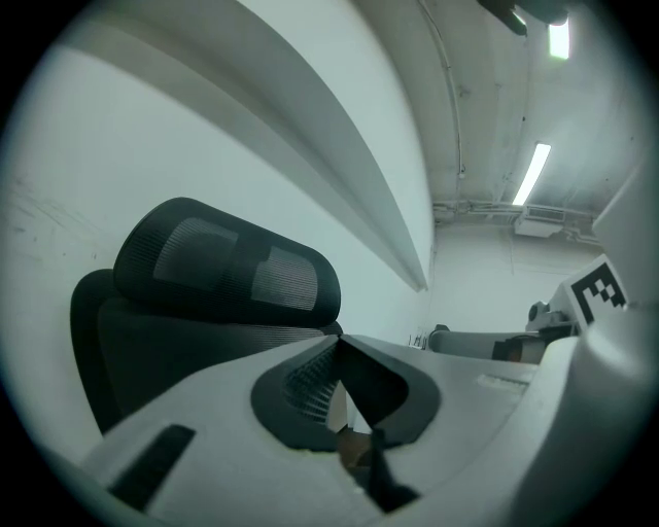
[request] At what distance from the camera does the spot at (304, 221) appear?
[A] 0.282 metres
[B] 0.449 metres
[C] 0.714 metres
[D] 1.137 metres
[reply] [B] 0.449 metres
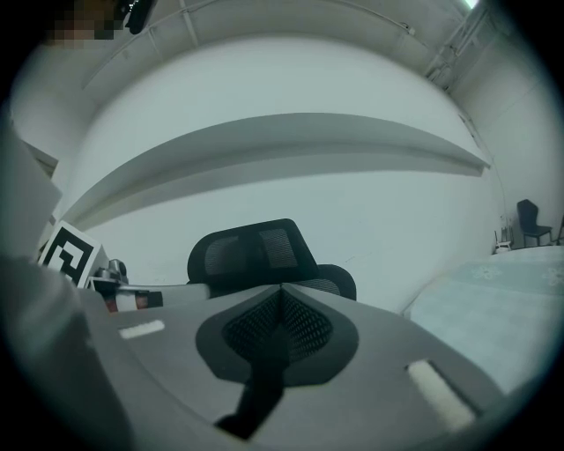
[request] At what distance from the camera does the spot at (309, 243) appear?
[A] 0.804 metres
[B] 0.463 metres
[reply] [B] 0.463 metres
